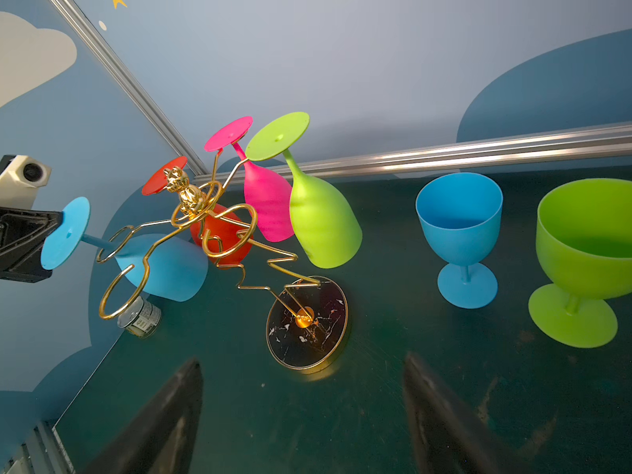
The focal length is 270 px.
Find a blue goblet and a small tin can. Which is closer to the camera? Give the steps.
Blue goblet: at (458, 203), depth ≈ 33.9 cm
Small tin can: at (140, 318), depth ≈ 63.5 cm
Depths: 33.9 < 63.5
Answer: blue goblet
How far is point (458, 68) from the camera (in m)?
0.417
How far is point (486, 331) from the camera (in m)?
0.346
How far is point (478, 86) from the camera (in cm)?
42.3
